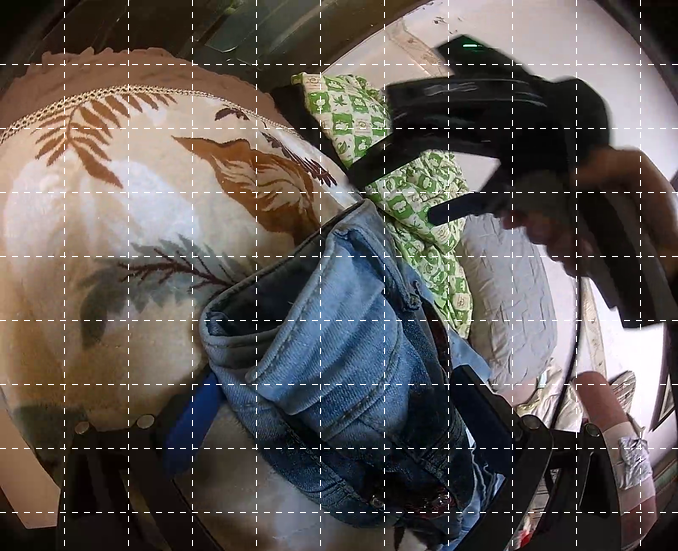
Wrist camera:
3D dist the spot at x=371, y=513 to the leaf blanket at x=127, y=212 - 18.4cm
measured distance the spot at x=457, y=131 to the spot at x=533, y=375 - 89.5cm
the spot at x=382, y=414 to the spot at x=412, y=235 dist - 45.6cm
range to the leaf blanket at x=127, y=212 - 9.1cm
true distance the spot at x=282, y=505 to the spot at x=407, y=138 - 18.3cm
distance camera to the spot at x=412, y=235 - 49.9cm
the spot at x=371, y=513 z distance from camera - 8.8cm
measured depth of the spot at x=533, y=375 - 65.8cm
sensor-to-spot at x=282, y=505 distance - 8.4cm
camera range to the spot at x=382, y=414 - 9.3cm
